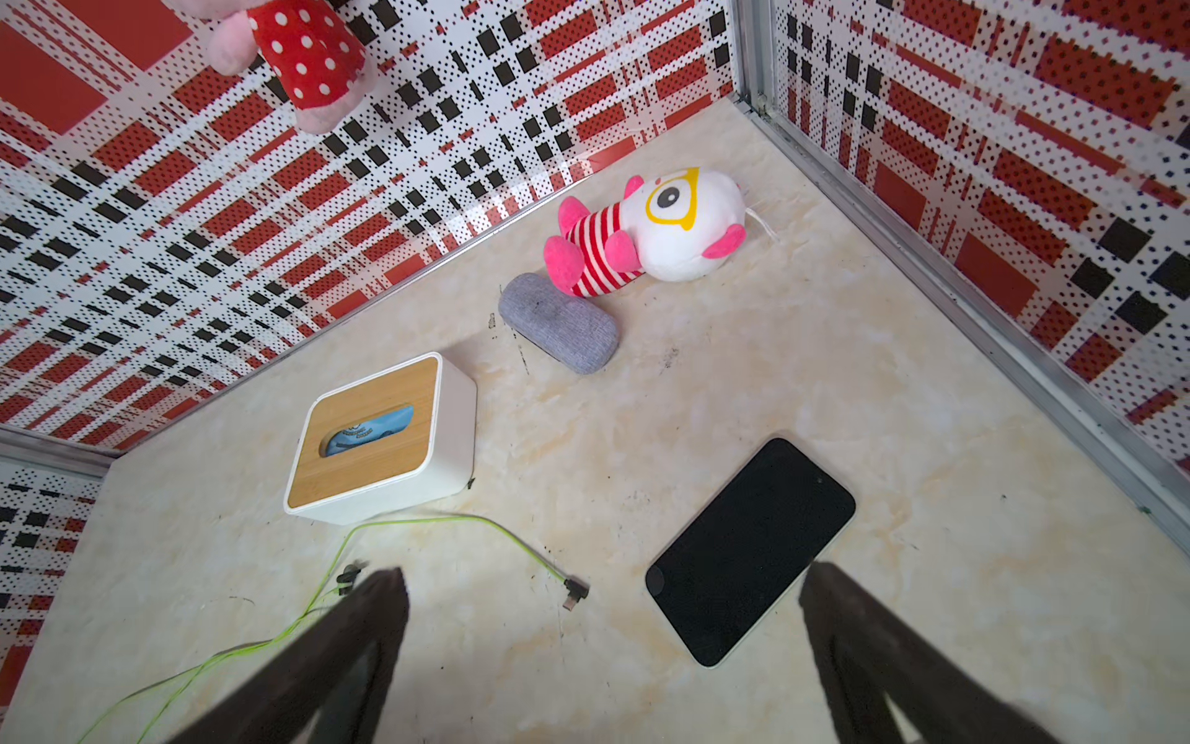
Next: overall length of the unplugged black phone. A rough figure will do. Reply in plain English.
Measured along its longest side, the unplugged black phone is about 6 in.

How far does the unplugged black phone lie from the point of view of this shot? A rough figure will do. Reply in plain English.
The unplugged black phone has a depth from the camera of 11 in.

